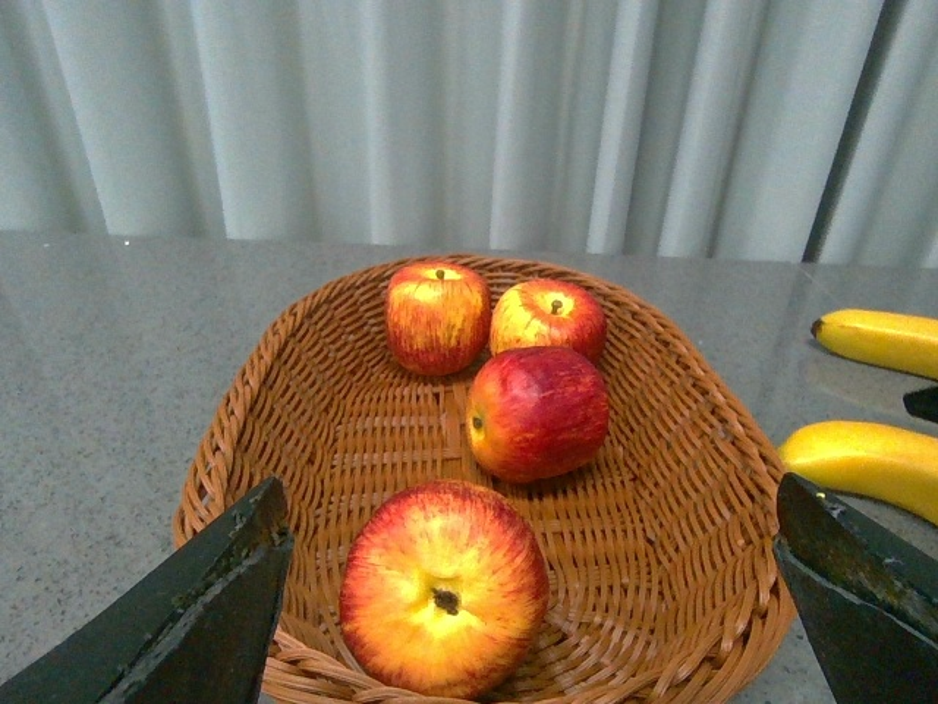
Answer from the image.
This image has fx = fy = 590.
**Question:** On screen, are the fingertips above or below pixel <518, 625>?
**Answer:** Above

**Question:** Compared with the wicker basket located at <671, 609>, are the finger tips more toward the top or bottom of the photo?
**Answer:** Top

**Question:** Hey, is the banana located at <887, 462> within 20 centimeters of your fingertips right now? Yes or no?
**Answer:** No

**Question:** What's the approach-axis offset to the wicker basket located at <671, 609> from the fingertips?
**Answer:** ~7.4 centimeters

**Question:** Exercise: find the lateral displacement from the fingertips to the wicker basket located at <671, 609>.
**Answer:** Right by 7.3 centimeters

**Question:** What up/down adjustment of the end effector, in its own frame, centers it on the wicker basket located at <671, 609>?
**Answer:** Down by 13.4 centimeters

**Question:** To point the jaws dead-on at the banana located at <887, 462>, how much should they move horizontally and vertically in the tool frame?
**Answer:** Right by 21.3 centimeters; down by 13.0 centimeters

